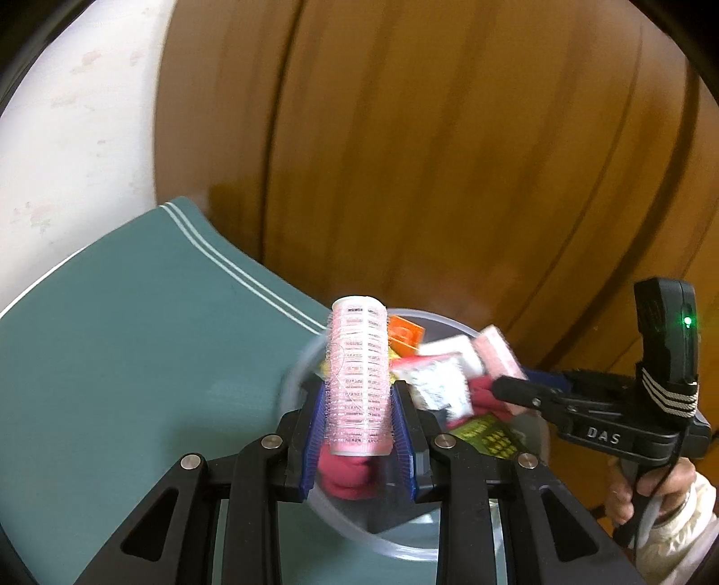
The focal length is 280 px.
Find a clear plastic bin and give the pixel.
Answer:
(381, 546)

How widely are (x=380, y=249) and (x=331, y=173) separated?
0.102 metres

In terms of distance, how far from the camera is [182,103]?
317 mm

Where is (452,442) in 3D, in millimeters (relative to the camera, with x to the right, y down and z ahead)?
(28, 39, 74)

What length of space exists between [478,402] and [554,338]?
0.133 m

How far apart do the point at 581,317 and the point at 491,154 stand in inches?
6.87

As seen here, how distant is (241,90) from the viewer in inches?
10.36

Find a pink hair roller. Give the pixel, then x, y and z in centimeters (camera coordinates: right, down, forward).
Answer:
(359,355), at (0.0, 1.7, 10.8)

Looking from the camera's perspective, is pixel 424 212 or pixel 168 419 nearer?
pixel 168 419

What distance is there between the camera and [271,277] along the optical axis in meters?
0.324

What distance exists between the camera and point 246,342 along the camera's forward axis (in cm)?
25.5

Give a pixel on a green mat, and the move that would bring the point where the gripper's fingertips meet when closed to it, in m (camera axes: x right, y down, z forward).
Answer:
(135, 360), offset (-0.218, 0.012, 0.073)

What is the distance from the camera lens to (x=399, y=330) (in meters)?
0.218

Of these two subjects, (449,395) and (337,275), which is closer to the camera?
(449,395)

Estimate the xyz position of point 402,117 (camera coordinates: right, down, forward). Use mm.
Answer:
(41, -181, 212)

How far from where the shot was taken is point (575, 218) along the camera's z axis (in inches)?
7.12

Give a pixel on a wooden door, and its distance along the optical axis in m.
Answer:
[449, 157], 0.216 m

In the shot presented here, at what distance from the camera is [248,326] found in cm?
26.8

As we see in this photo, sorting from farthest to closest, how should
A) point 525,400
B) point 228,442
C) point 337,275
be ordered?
point 337,275, point 228,442, point 525,400

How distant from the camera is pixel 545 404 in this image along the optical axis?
0.413 feet

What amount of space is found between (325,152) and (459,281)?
0.668 ft
